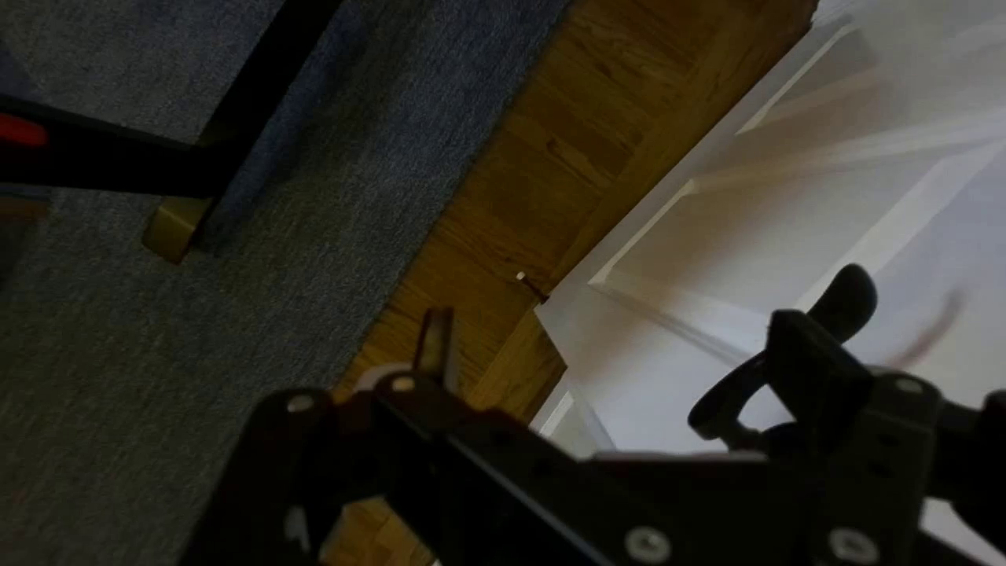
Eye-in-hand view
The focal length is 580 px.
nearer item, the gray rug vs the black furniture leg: The black furniture leg.
